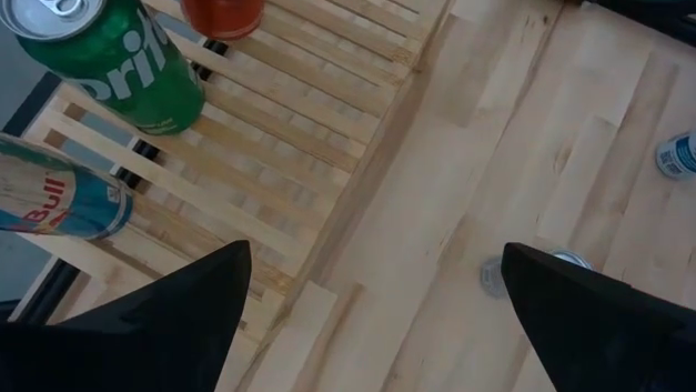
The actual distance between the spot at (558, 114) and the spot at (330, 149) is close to 14.3 inches.
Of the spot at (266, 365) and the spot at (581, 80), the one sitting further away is the spot at (581, 80).
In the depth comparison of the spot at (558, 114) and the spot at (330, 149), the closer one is the spot at (330, 149).
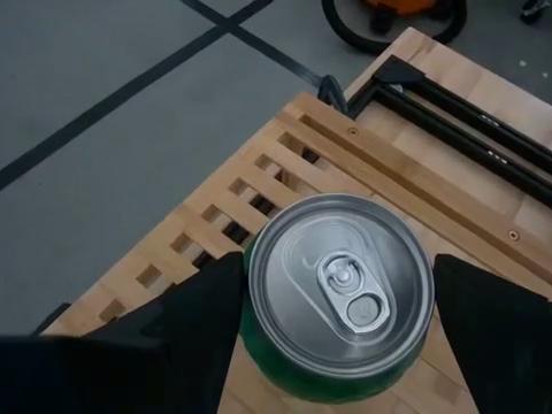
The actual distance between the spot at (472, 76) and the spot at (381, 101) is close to 6.9 inches.
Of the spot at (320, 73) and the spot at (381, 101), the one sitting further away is the spot at (320, 73).
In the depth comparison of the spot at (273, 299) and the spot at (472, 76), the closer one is the spot at (273, 299).
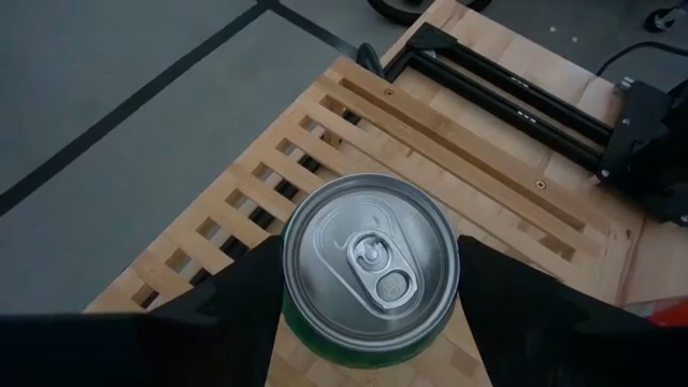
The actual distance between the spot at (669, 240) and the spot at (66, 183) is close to 64.8 inches.
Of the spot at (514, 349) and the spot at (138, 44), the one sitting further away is the spot at (138, 44).
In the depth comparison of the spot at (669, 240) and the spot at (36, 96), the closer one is the spot at (669, 240).
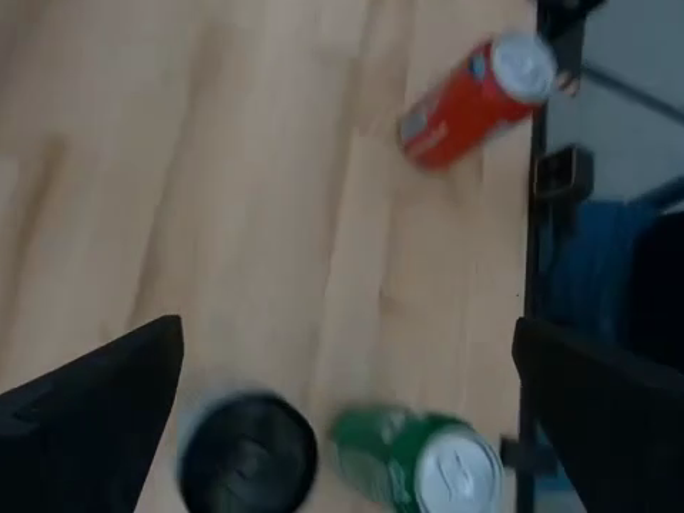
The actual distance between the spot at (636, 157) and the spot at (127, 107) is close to 86.1 inches.
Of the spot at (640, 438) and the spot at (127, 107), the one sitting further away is the spot at (127, 107).
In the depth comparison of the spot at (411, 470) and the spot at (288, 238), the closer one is the spot at (411, 470).
